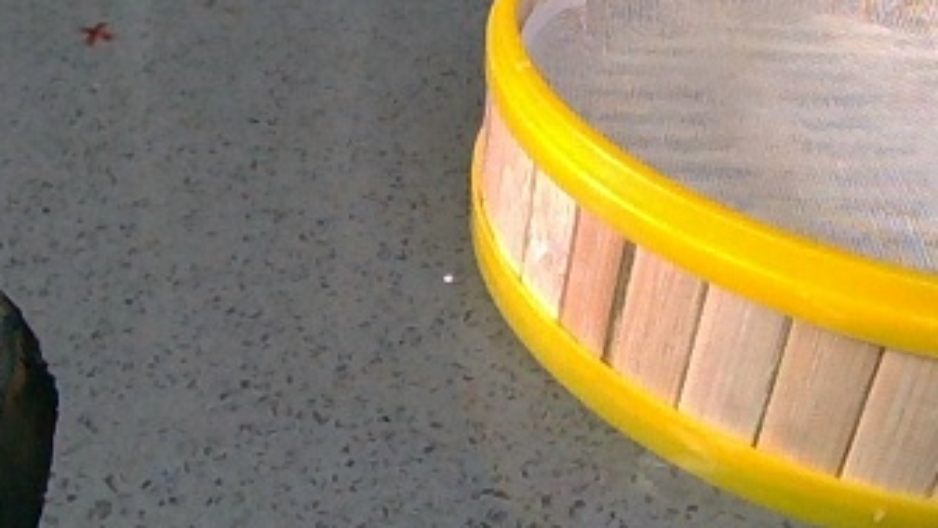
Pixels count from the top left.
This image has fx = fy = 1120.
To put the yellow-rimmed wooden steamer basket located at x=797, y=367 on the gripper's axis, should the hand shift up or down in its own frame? It's down in the gripper's frame.
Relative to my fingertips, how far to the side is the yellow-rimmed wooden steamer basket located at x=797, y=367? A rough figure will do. Roughly 7 centimeters to the right.
